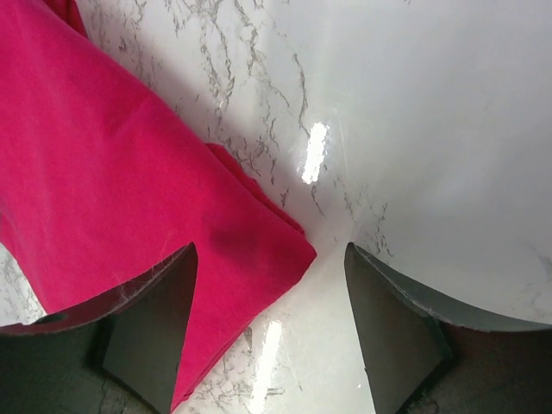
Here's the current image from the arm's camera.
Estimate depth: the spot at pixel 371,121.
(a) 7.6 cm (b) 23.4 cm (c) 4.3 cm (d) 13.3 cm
d
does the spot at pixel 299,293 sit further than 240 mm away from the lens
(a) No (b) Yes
a
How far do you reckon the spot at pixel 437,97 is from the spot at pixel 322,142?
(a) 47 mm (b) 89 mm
a
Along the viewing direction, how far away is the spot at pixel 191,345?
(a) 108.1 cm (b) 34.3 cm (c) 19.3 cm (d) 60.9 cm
c
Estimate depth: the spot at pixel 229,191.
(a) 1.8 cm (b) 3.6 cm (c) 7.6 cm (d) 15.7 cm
d
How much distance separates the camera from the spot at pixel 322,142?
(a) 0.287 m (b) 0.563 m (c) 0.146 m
c
